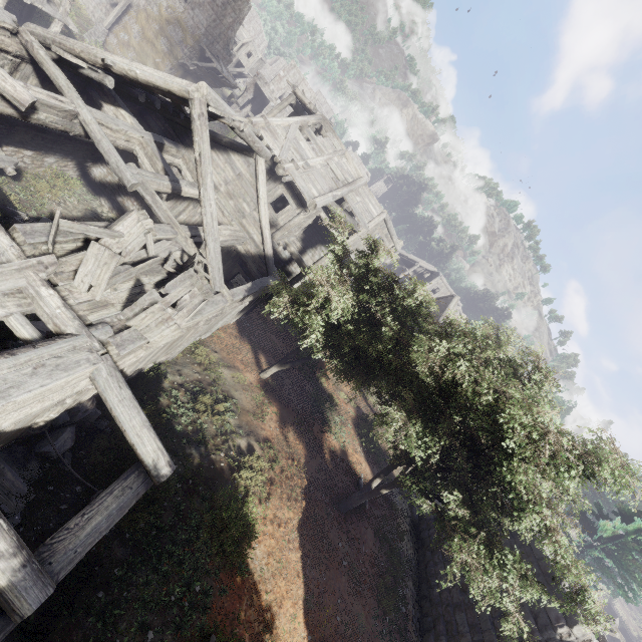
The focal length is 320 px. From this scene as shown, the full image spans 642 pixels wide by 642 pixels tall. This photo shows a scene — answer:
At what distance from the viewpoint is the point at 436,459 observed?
9.70 metres

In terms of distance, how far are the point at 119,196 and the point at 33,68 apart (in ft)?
18.4

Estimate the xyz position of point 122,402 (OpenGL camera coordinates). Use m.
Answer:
(-3.45, -1.43, -5.60)

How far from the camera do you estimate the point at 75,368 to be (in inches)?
201

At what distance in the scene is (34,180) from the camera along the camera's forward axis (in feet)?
42.0

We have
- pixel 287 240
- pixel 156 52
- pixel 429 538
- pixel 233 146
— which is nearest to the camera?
pixel 233 146

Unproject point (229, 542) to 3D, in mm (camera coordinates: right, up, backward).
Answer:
(-2112, -5090, -7387)

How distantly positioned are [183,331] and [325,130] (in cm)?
2015

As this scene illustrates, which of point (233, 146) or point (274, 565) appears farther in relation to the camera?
point (233, 146)

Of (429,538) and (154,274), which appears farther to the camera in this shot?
(429,538)

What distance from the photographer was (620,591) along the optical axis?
19844 millimetres

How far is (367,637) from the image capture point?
30.4 feet

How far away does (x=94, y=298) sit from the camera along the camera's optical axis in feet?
20.1

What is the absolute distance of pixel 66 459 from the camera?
273 inches

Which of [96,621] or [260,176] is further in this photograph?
[260,176]

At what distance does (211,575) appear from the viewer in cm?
712

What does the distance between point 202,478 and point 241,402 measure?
3538 millimetres

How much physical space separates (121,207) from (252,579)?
51.4 ft

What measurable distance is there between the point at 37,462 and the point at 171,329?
12.7ft

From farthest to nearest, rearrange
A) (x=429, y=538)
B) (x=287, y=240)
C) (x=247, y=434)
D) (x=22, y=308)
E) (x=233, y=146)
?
(x=287, y=240), (x=429, y=538), (x=233, y=146), (x=247, y=434), (x=22, y=308)

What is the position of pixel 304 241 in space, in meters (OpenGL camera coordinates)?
(-1.13, 5.43, -21.86)

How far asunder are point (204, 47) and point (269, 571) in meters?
34.6

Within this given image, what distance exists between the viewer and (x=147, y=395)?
9.50m
